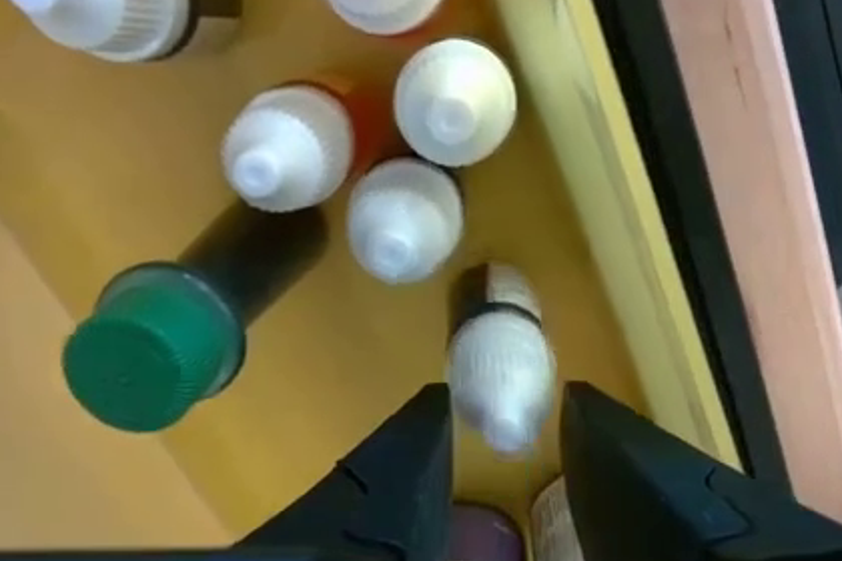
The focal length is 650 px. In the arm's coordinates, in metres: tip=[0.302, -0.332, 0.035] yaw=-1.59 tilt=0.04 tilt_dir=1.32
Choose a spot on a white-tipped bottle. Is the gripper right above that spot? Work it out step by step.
White-tipped bottle: pixel (500, 359)
Spot straight below the gripper: (519, 417)
Gap right in the picture: about -0.004 m
Gap up in the picture: about 0.011 m
Picture right, in the arm's axes = (cos(yaw), sin(yaw)) = (cos(-1.59), sin(-1.59)) = (-0.019, -1.000)
Picture up, in the arm's axes = (-sin(yaw), cos(yaw)) = (1.000, -0.019)
Move = gap right * picture right + gap up * picture up = -0.004 * (-0.019, -1.000) + 0.011 * (1.000, -0.019) = (0.011, 0.004) m
Target = tip + move = (0.302, -0.332) + (0.011, 0.004) = (0.313, -0.328) m
Distance to move = sqrt(0.011^2 + 0.004^2) = 0.012 m
Lined up (within 0.02 m)? 0.012 < 0.02, so yes
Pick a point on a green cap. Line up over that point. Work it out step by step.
Green cap: pixel (143, 359)
Spot straight below the gripper: (519, 417)
Gap right in the picture: about -0.046 m
Gap up in the picture: about 0.023 m
Picture right, in the arm's axes = (cos(yaw), sin(yaw)) = (cos(-1.59), sin(-1.59)) = (-0.019, -1.000)
Picture up, in the arm's axes = (-sin(yaw), cos(yaw)) = (1.000, -0.019)
Move = gap right * picture right + gap up * picture up = -0.046 * (-0.019, -1.000) + 0.023 * (1.000, -0.019) = (0.024, 0.046) m
Target = tip + move = (0.302, -0.332) + (0.024, 0.046) = (0.326, -0.286) m
Distance to move = sqrt(0.024^2 + 0.046^2) = 0.052 m
Already lined up (within 0.02 m)? 0.052 >= 0.02, so no
